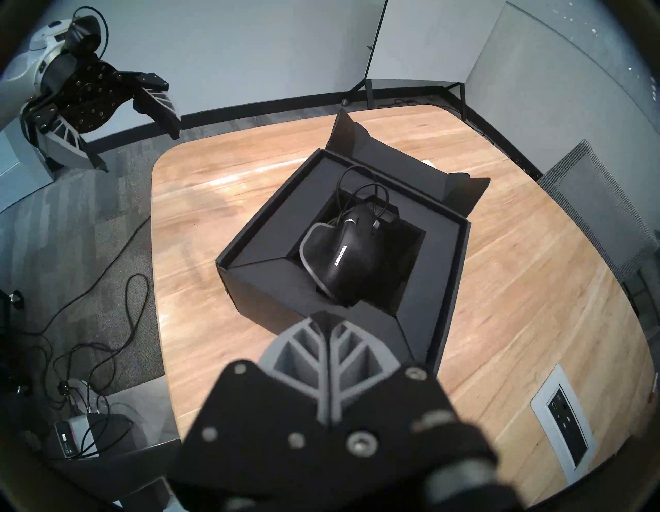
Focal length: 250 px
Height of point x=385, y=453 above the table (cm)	30.7
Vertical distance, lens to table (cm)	36.8
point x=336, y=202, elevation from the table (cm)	14.6
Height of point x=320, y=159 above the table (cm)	14.9
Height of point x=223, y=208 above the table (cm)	0.0
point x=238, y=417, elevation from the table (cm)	29.5
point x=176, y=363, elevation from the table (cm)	0.0
